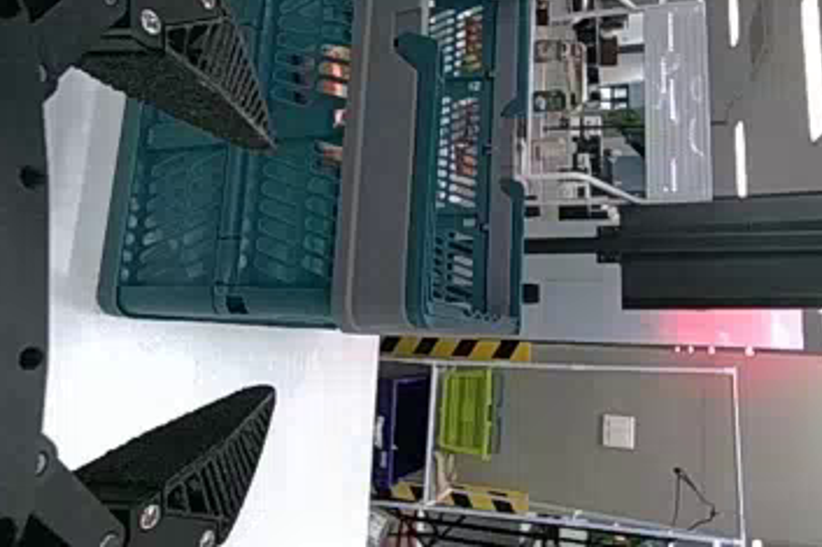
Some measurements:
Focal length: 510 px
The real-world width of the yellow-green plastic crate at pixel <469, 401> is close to 21 cm.
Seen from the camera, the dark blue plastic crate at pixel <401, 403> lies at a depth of 200 cm.
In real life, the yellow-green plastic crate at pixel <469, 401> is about 30 cm long.
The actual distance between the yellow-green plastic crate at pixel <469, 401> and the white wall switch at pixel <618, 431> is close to 66 cm.
